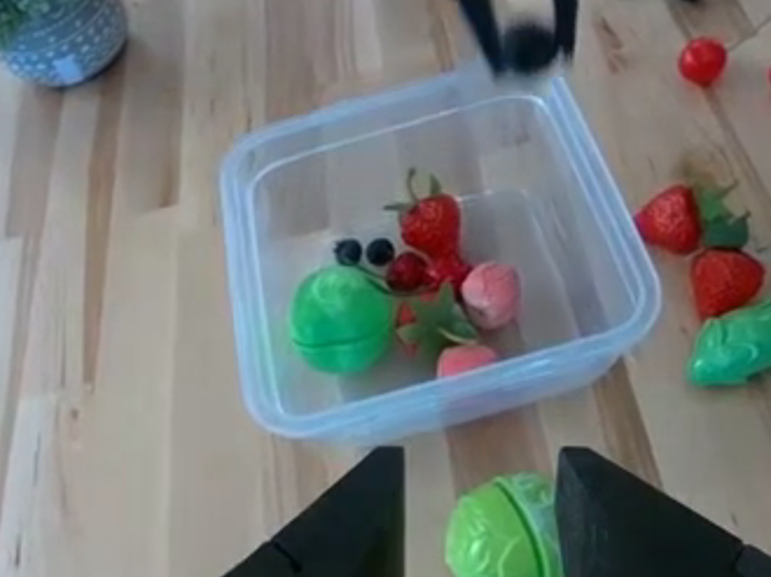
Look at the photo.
Q1. Hey, quick one: is the red strawberry near column 725, row 267 or the green ball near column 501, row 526 farther from the gripper's fingertips?
A1. red strawberry

Q2. Given that the green ball won't move, must the small dark berry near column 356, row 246 go left or right to reach it?
A2. right

Q3. Getting the green ball-shaped toy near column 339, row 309 to the red strawberry near column 725, row 267 means moving it which way on screen, right or left?
A3. right

Q4. fingertips short of the green ball-shaped toy after moving the gripper 100 mm forward? Answer yes or no.
A4. yes

